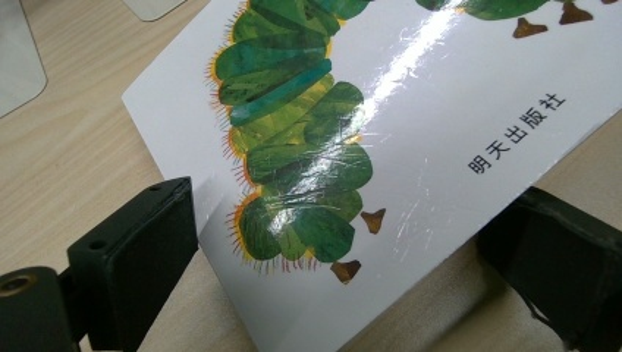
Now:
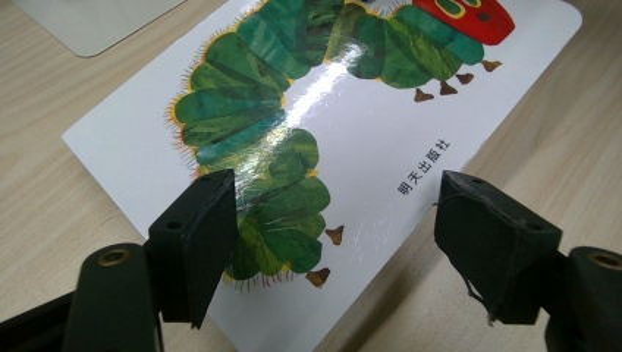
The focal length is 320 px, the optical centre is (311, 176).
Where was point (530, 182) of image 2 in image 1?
out of view
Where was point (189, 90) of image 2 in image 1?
[231, 42]
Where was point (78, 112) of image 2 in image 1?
[136, 72]
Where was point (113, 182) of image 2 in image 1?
[153, 134]
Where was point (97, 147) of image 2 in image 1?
[143, 100]
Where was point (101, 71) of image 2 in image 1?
[163, 35]
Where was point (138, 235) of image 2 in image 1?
hidden
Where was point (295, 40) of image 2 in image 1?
out of view
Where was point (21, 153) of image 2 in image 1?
[87, 108]
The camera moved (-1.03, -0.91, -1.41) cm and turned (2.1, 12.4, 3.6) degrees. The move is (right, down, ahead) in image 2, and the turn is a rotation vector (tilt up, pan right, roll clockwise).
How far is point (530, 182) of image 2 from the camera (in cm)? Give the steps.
In image 1: out of view, so can't triangulate
Depth by eye ~ 13.9 cm
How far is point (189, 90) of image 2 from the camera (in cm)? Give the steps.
In image 1: (231, 42)
Lens distortion: small
Without the rotation = (231, 42) rotated by (-2.1, -12.4, -3.6) degrees = (145, 53)
Parallax in x = 145 - 189 = -44 px
Pixels from centre = 145 - 311 = -166 px
Depth = (focal length * move right - pixels from centre * move ahead) / parallax = (320 * (-1.03) - (-166) * (-1.41)) / (-44) = (-329.6 - 234.06) / (-44) = -563.66 / (-44) = 12.8 cm
